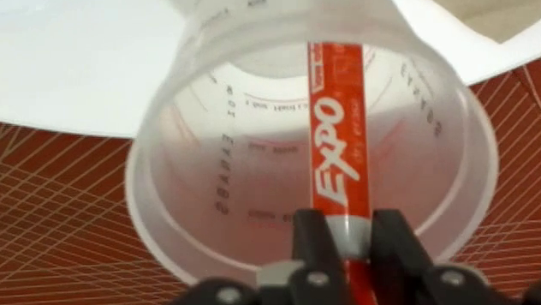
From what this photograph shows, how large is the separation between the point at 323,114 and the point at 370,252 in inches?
1.57

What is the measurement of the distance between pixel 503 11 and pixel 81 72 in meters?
0.17

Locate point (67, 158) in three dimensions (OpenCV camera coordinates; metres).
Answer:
(-0.200, 0.005, 0.605)

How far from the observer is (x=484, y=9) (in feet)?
0.85

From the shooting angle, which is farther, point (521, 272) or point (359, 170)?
point (521, 272)

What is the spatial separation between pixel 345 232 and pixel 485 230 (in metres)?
0.60

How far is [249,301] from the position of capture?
0.12 m

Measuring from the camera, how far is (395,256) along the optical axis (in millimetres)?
143

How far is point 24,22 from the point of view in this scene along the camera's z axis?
0.24 meters

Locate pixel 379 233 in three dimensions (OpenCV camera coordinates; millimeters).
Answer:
(27, 20, 157)

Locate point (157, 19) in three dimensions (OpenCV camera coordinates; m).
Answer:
(-0.045, -0.053, 0.250)

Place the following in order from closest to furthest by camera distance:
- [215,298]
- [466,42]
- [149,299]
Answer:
1. [215,298]
2. [466,42]
3. [149,299]

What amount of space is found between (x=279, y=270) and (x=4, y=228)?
59.3 centimetres

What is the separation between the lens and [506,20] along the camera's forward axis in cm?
26.4

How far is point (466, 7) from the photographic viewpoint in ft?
0.85

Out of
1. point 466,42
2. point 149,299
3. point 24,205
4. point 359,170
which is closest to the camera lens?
point 359,170

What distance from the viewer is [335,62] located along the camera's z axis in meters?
0.18

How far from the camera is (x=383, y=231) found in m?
0.15

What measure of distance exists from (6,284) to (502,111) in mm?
575

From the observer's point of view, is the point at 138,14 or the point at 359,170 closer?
the point at 359,170

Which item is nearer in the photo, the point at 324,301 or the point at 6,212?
the point at 324,301

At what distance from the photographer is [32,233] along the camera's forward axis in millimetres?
666
